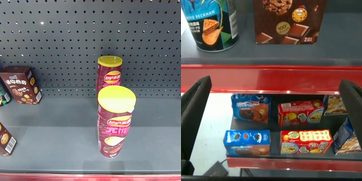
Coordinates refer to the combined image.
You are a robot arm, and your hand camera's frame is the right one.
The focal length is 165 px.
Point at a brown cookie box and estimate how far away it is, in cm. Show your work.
Position in the image: (288, 20)
Opposite edges: (254, 22), (321, 22)
Span in pixels = 321 - 254 = 67 px
Actual span ≈ 8.4 cm
Distance = focal length × actual span / span in pixels = 165 × 8.4 / 67 = 20.7 cm
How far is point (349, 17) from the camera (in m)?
0.277
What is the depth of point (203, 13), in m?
0.189
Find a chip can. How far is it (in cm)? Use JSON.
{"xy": [209, 22], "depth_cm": 19.8}
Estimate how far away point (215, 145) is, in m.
1.072
